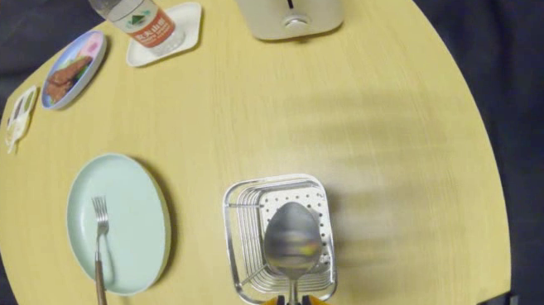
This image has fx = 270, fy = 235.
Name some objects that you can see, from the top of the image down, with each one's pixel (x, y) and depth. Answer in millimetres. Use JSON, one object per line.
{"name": "white square plate", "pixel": [187, 16], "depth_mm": 331}
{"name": "silver metal basket", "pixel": [249, 206], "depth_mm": 288}
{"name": "light green plate", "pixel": [135, 250], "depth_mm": 292}

